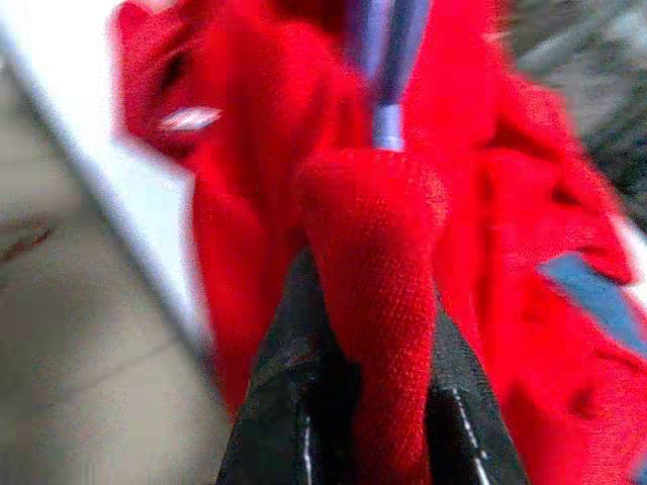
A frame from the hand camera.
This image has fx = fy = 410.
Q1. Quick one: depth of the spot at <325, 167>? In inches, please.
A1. 2.5 inches.

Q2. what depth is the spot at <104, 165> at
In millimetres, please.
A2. 210 millimetres.

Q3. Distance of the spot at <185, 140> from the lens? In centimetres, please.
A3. 20.5 centimetres.

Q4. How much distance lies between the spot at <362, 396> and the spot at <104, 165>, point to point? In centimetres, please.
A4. 20.2 centimetres.

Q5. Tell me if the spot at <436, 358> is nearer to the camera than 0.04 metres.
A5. No.

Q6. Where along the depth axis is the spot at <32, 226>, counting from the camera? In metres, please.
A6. 0.902 metres.

